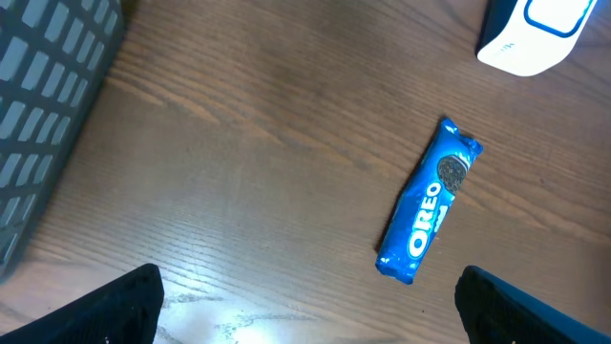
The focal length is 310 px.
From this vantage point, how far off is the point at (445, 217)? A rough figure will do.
About 15 inches.
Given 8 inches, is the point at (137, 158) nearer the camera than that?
No.
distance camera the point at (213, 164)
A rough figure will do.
About 14 inches.
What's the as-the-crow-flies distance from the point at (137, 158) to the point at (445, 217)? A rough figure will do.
About 14 inches.
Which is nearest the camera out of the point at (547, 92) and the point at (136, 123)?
The point at (136, 123).
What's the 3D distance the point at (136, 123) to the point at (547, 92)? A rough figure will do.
About 21 inches.
